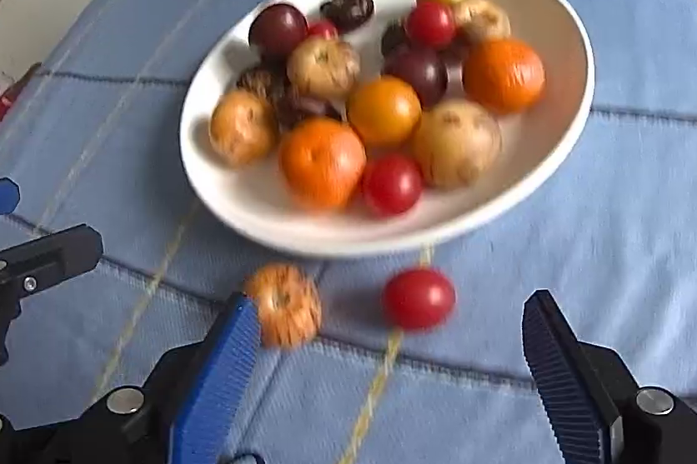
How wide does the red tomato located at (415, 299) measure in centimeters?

Maybe 3.2 cm.

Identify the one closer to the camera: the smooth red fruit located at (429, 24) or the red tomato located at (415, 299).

Should be the red tomato.

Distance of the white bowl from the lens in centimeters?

28.8 cm, roughly.

